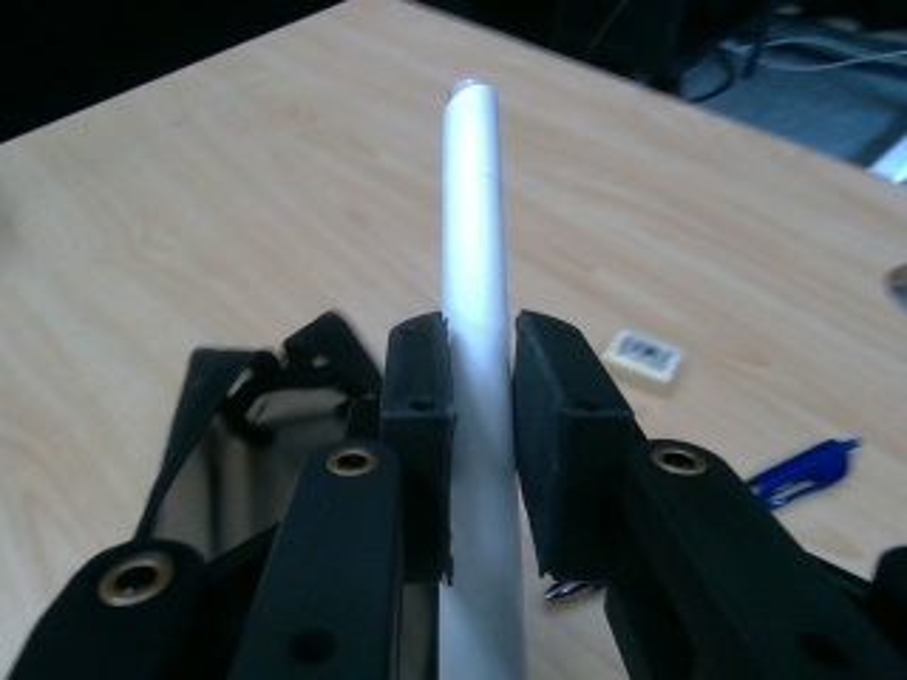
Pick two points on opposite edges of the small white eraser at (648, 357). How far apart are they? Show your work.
Physical size ≈ 3.1 cm
Edges: (609, 341), (675, 368)
Size in the image = √((675 − 609)² + (368 − 341)²) = 71 px
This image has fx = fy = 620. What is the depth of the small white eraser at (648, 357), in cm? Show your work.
Depth = focal length × physical size ÷ size in the image = 620 × 3.1 ÷ 71 = 27.1 cm
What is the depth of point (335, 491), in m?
0.068
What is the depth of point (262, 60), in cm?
53.5
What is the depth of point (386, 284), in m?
0.343
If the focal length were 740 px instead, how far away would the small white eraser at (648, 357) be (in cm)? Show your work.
Depth = focal length × physical size ÷ size in the image = 740 × 3.1 ÷ 71 = 32.3 cm
